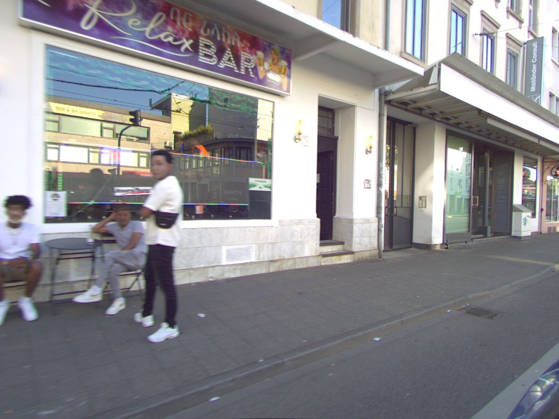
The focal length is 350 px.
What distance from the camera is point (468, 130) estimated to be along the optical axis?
11.2 meters

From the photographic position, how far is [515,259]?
9193 millimetres

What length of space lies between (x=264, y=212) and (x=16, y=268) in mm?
3765

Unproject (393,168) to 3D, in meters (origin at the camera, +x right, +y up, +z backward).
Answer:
(3.63, 1.25, -11.08)

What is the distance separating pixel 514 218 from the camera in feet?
46.1

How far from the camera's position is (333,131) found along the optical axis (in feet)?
27.1

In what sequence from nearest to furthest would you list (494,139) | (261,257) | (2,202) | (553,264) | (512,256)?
(2,202) < (261,257) < (553,264) < (512,256) < (494,139)

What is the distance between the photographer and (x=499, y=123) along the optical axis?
9580mm

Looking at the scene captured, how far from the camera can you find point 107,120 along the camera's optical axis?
9654 mm

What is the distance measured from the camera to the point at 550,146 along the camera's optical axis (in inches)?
590

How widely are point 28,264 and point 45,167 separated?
50.8 inches

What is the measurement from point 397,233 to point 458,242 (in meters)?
2.05

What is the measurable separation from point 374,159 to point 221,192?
4134mm

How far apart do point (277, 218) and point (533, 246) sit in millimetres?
9864

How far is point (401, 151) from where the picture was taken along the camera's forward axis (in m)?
10.9

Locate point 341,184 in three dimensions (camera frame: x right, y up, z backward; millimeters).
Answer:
(1446, 568, -8150)

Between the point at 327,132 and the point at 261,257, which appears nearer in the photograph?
the point at 261,257

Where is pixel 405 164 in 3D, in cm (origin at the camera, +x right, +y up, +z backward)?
(389, 133, -1076)

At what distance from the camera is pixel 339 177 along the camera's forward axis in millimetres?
8195

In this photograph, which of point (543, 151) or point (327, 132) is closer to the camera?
point (327, 132)

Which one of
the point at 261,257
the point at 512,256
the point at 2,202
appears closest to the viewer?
the point at 2,202

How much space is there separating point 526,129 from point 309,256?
9.17 meters

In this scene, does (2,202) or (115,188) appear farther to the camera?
(115,188)
